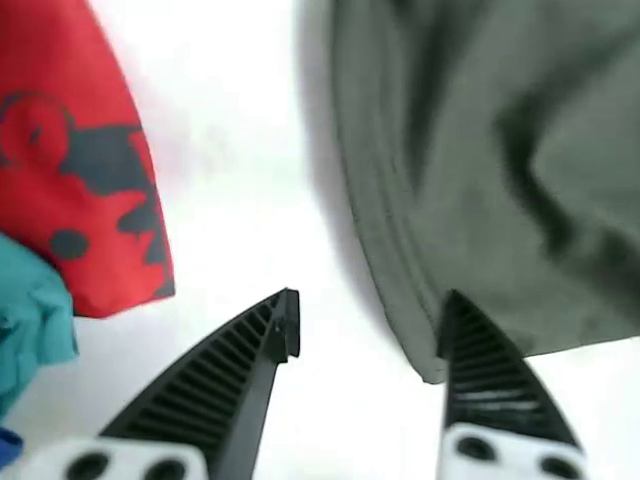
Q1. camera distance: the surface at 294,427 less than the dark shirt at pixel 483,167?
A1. no

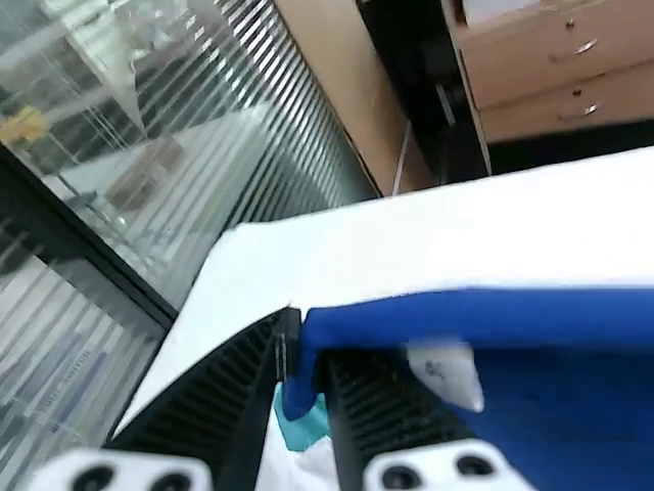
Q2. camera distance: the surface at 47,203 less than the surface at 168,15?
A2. yes

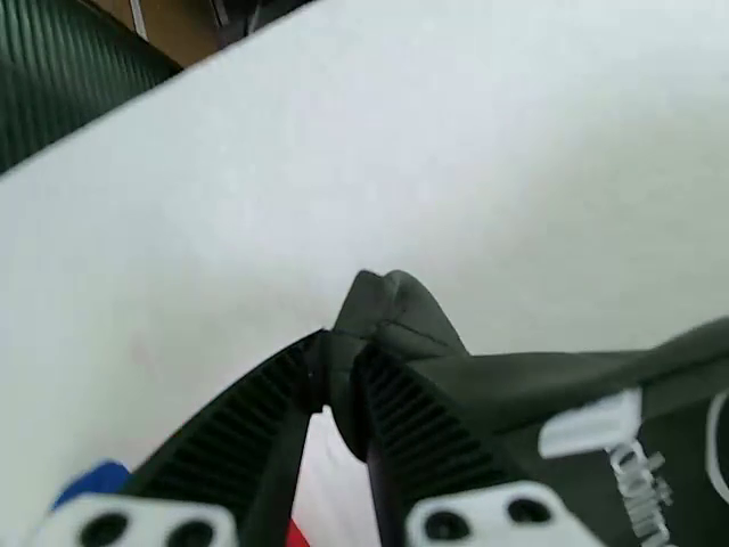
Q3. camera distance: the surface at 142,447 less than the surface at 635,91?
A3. no

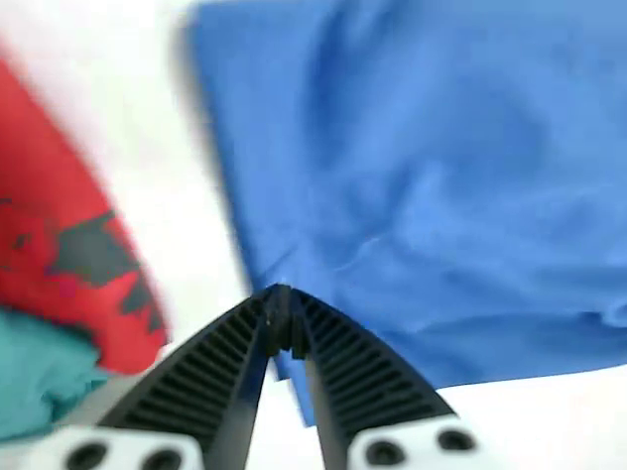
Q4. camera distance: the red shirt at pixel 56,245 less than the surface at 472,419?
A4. yes

